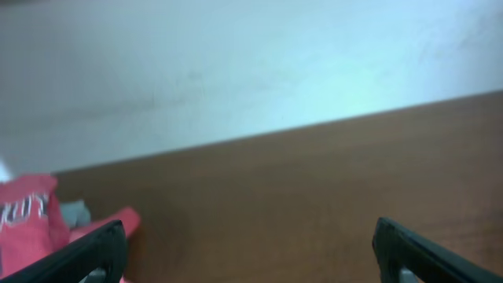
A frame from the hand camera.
How far do I need to slide sideways to line up with the grey garment at (75,213)?
[A] left by 0.254 m
[B] right by 0.254 m
A
How far away along the pointing direction is the grey garment at (75,213) from the gripper fingertips?
[A] 0.363 m
[B] 0.211 m
[C] 0.623 m
B
